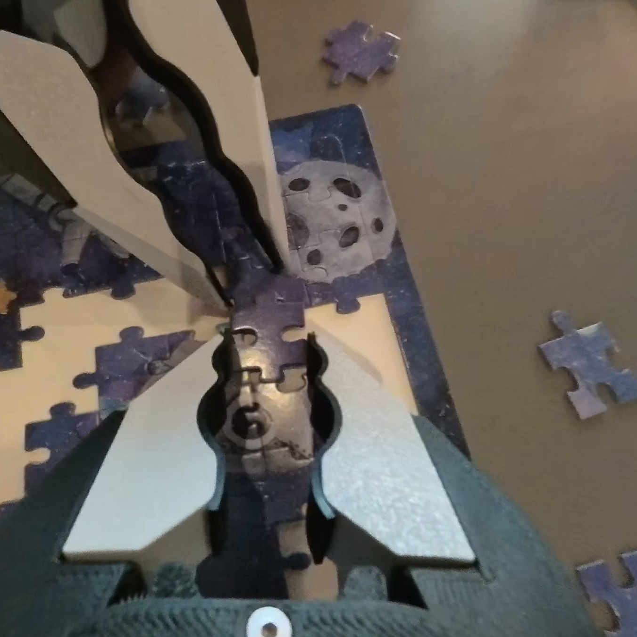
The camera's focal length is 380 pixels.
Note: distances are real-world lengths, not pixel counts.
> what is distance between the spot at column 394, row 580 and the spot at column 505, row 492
Around 10.0 cm, point to point.
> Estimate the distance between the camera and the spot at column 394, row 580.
Its depth is about 6.1 cm.
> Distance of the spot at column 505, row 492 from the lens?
The depth is 14.2 cm.
